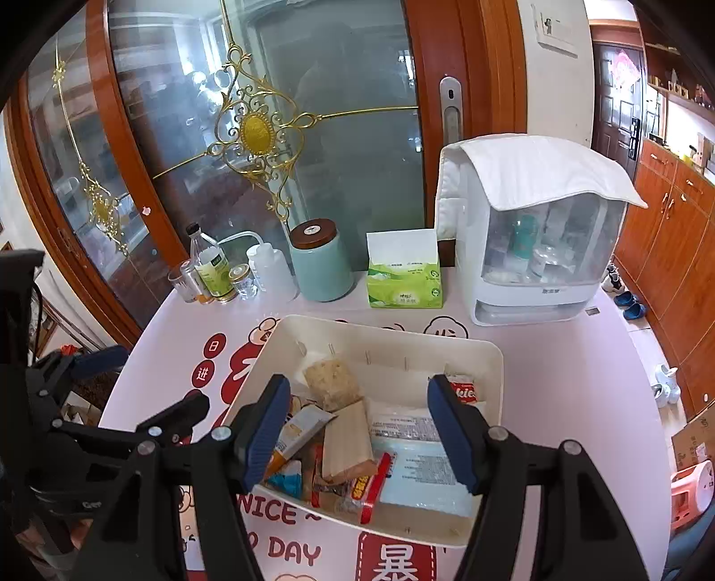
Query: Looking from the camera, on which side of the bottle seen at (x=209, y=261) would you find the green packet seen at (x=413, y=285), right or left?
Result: right
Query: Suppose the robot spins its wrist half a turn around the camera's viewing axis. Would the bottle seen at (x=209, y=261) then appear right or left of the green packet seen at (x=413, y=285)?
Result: right
